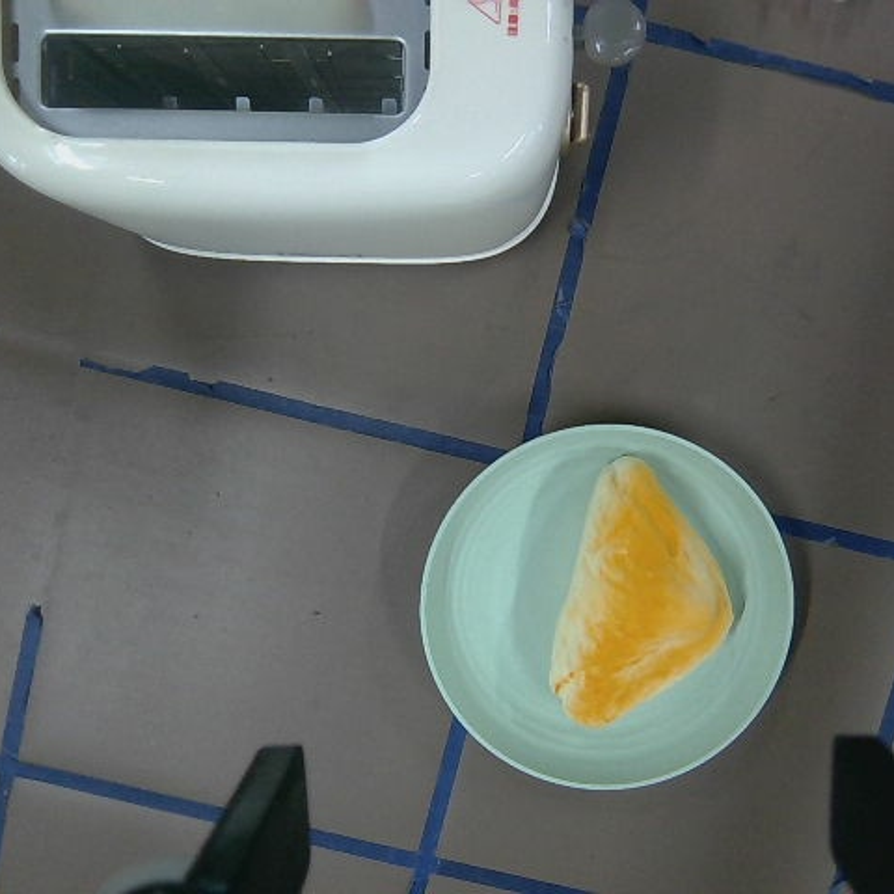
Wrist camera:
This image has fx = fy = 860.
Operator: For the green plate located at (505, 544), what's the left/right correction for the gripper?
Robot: Left: 0.4 in.
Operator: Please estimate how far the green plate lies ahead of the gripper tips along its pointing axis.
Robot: ~12.3 in.
